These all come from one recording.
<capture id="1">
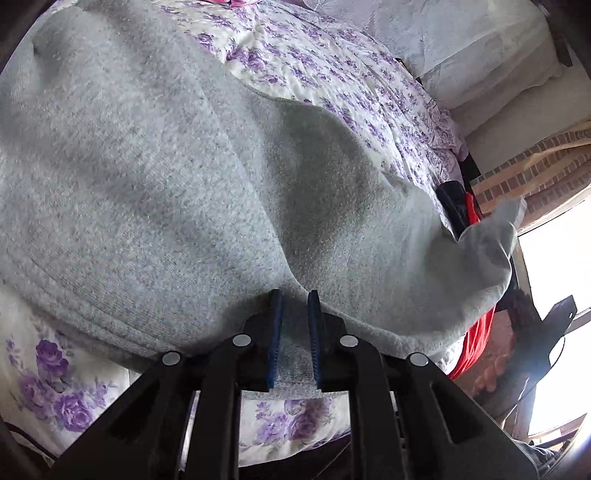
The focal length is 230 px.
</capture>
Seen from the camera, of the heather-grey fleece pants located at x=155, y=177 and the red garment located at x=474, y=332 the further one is the red garment.
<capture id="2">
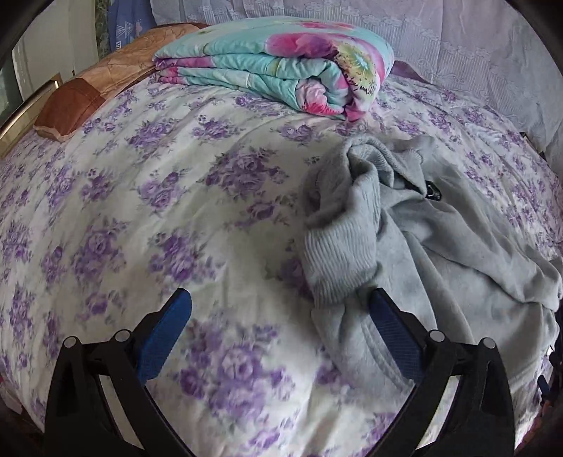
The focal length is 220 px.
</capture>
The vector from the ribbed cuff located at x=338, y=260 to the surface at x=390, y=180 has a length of 10.9 centimeters.
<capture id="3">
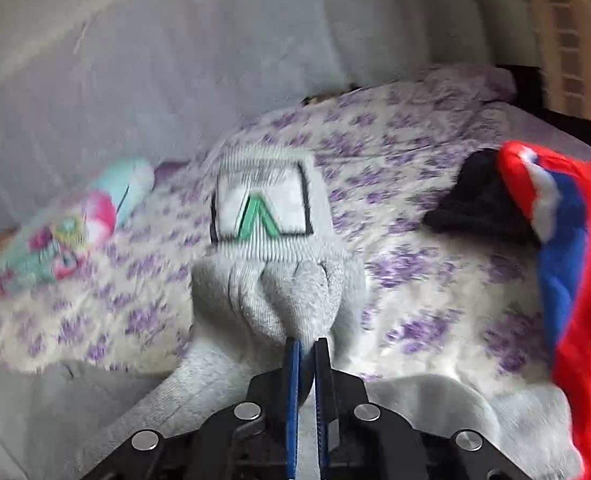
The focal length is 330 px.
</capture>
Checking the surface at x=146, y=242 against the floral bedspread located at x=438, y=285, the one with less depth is the floral bedspread located at x=438, y=285.
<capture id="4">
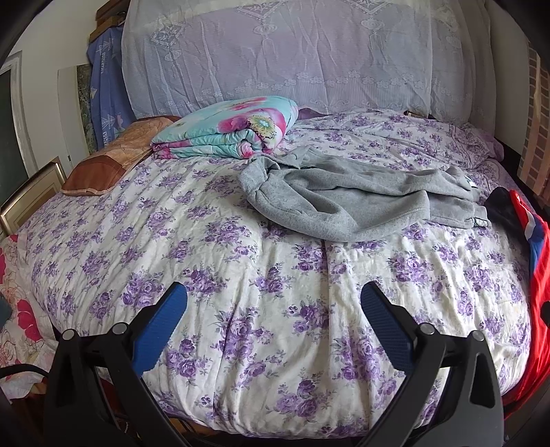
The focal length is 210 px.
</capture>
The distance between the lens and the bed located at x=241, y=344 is 20.1 centimeters.
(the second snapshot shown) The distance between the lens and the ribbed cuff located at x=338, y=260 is 10.0 centimeters.
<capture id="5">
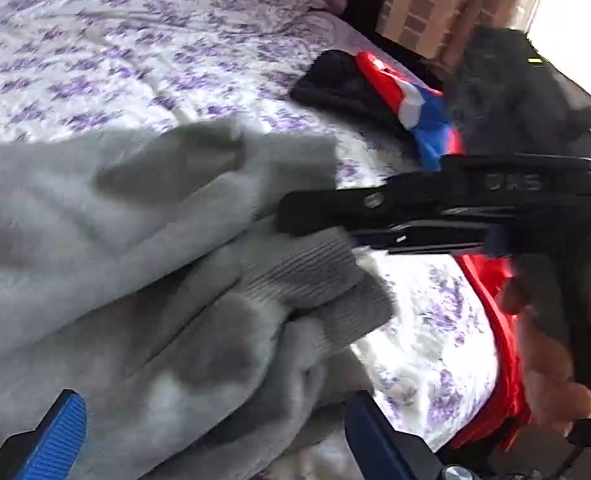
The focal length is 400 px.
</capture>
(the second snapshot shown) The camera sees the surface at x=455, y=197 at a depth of 19.3 centimeters.
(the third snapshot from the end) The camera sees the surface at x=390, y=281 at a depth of 31.5 centimeters.
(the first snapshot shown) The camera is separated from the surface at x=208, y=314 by 8.9 centimeters.
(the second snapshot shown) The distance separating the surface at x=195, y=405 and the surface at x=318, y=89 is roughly 34.5 centimeters.
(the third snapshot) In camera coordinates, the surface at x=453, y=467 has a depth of 5.1 centimeters.
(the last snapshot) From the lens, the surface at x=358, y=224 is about 15.5 centimeters away.
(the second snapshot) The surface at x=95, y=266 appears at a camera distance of 13.2 centimeters.
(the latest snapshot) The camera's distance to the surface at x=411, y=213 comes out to 14.4 centimeters.
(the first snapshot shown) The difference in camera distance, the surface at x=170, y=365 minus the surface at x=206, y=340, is -2.2 centimeters.
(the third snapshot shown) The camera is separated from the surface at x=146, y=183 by 84.3 centimeters.
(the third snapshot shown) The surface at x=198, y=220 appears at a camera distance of 62.4 centimeters.
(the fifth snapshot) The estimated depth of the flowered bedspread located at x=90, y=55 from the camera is 50.3 centimeters.
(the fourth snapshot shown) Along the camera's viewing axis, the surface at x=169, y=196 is 42.3 centimeters out.
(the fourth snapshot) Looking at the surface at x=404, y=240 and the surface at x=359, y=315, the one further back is the surface at x=404, y=240.
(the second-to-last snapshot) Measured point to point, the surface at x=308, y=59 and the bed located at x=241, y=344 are 95.2 centimeters apart.
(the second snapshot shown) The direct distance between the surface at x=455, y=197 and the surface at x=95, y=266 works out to 37.7 centimeters.
